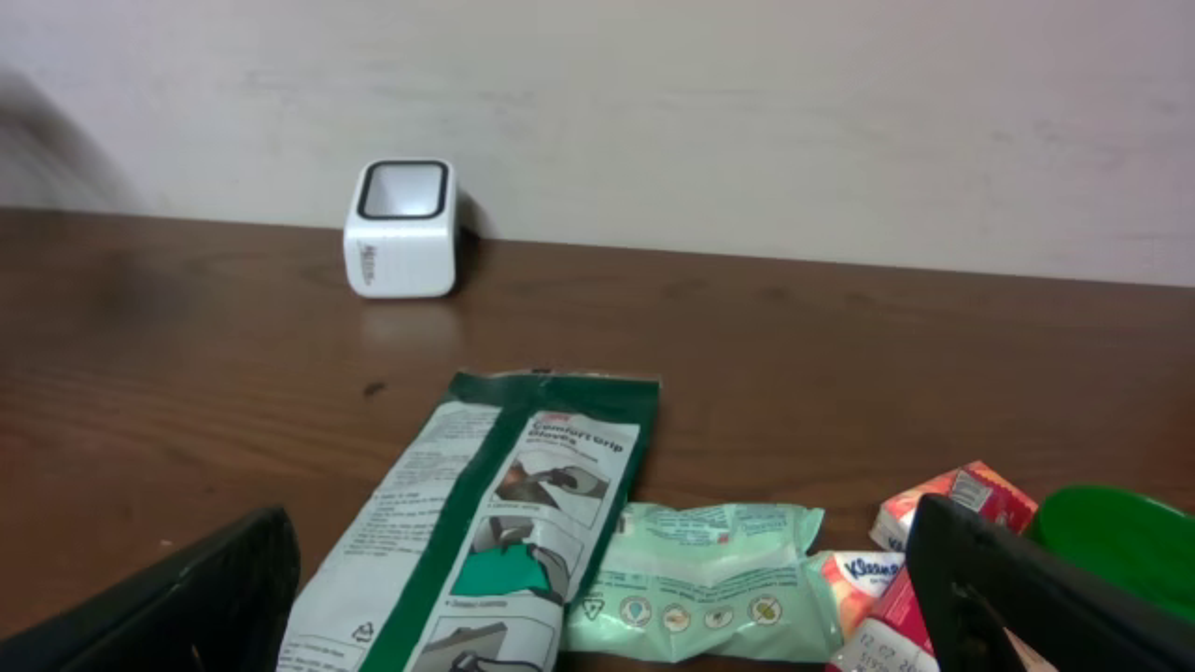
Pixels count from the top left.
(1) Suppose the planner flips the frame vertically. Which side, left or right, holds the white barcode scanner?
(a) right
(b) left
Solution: b
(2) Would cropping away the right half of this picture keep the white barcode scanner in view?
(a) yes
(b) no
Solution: a
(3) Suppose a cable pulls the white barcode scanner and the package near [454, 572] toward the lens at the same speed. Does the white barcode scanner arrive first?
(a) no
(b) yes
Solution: a
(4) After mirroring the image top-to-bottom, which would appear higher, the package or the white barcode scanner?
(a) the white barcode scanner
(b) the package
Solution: b
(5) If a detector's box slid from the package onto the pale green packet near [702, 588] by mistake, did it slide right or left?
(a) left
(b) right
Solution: b
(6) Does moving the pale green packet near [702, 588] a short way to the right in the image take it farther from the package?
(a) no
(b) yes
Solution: b
